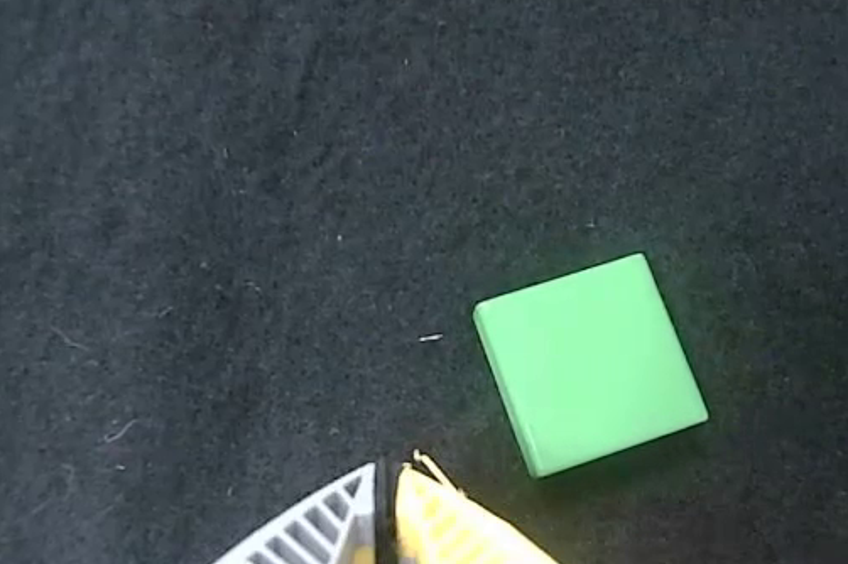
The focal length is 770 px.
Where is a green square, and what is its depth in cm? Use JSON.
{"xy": [590, 365], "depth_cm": 14.5}
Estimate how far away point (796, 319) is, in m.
0.158
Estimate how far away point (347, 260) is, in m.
0.155
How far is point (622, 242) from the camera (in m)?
0.158
